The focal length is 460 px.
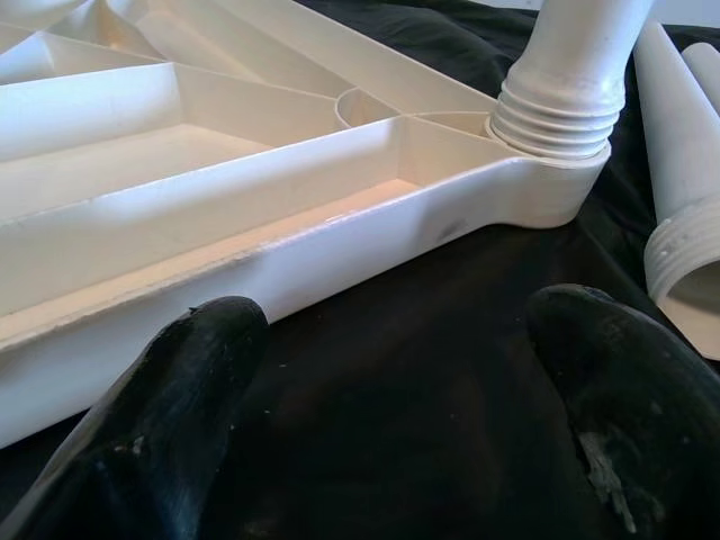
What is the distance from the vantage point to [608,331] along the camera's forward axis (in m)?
0.075

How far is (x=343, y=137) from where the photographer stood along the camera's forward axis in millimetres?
177

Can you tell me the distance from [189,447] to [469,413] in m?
0.081

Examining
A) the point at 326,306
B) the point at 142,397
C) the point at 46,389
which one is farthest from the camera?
the point at 326,306

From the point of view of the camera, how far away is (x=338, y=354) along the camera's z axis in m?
0.139

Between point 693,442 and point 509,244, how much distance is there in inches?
5.33

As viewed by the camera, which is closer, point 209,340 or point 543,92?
point 209,340

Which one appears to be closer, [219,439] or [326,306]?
[219,439]

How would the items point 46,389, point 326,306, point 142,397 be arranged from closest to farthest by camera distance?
point 142,397, point 46,389, point 326,306

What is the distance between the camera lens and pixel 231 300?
0.303 feet

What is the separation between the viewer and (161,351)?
0.231 ft

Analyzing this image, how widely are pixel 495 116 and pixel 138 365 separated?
16.6cm

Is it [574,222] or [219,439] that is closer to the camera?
[219,439]

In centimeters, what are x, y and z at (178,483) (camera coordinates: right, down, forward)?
(-2.6, 3.1, 6.4)

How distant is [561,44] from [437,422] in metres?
0.137

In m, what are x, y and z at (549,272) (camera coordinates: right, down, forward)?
(0.073, 0.003, 0.175)

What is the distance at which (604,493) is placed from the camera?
7.6cm

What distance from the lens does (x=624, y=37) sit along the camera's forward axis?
155 millimetres

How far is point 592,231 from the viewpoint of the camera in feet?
0.642

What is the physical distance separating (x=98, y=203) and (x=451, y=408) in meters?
0.119

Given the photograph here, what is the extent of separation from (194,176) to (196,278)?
5.1cm

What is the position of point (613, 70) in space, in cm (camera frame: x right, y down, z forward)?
(9.1, -7.0, 16.2)

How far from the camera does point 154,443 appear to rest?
0.060 metres
